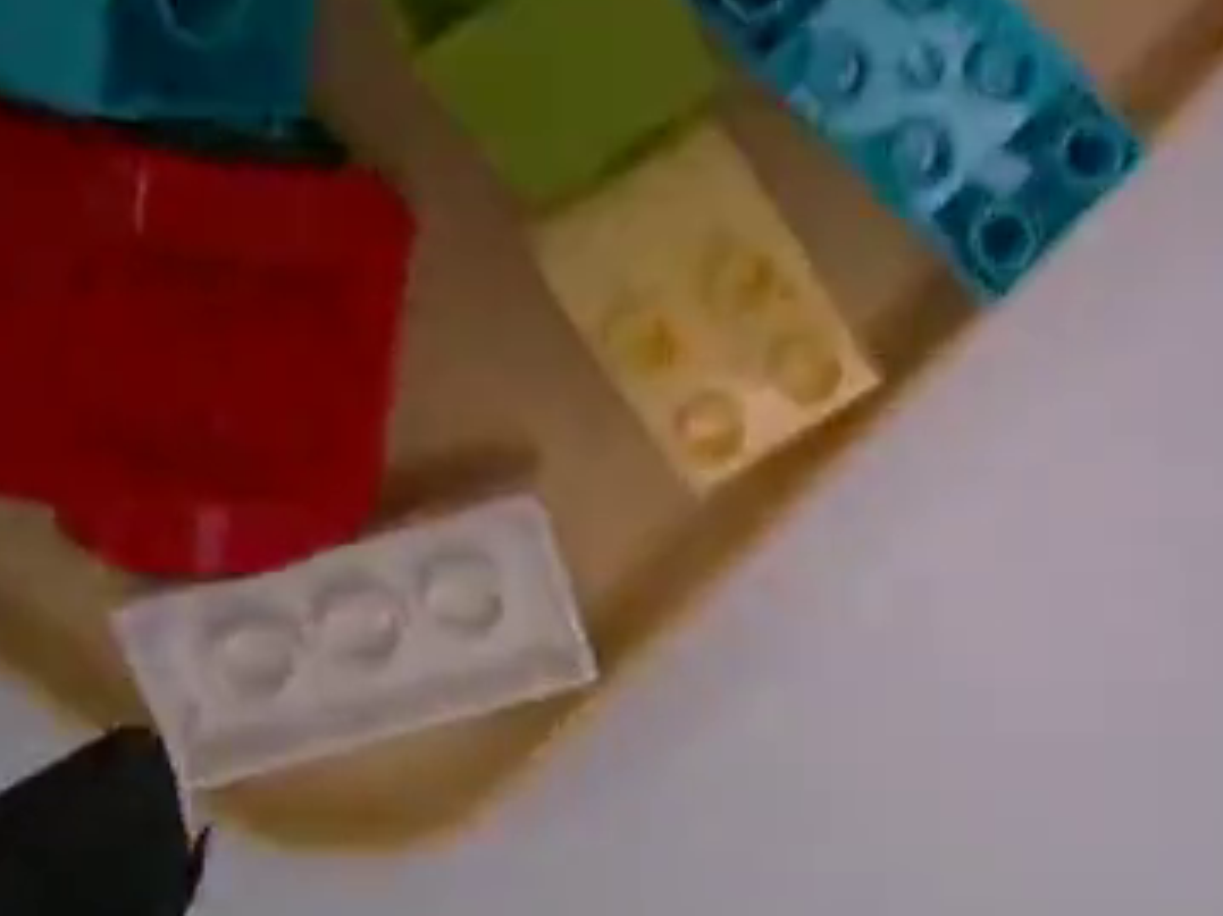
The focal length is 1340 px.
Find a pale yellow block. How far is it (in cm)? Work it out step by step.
Position in the image: (703, 304)
Endpoints: (619, 179), (786, 444)
Size in pixels = sqrt((786 - 619)^2 + (444 - 179)^2) = 313 px
True size ≈ 4.4 cm
Depth = focal length * true size / size in pixels = 1340 * 4.4 / 313 = 18.8 cm
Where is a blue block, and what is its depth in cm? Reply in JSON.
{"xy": [914, 59], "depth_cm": 17.8}
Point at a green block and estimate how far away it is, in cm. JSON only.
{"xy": [556, 45], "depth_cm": 16.7}
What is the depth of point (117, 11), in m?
0.16
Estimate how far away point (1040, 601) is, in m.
0.23
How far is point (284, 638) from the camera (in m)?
0.19
